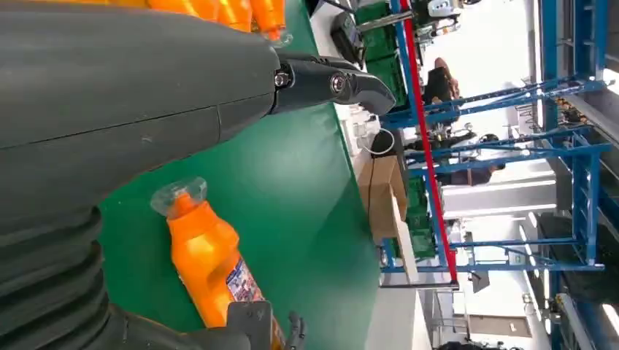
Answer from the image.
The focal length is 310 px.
The depth at the spot at (406, 23) is 2.1 metres.
The depth at the spot at (404, 109) is 2.5 metres.
The range from the camera to the spot at (125, 299) is 0.3 metres.
distance from the spot at (406, 23) to the spot at (404, 109) is roughly 0.7 metres
